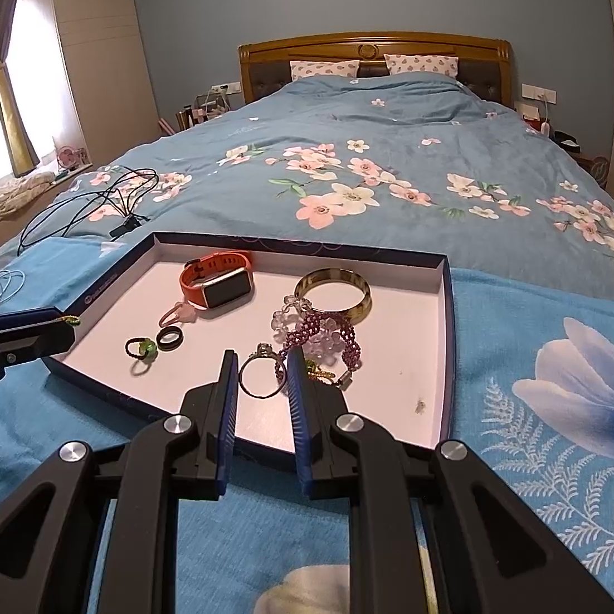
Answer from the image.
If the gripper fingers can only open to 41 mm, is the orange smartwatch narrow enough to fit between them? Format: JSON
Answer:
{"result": false}
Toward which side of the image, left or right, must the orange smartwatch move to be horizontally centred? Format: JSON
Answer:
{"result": "right"}
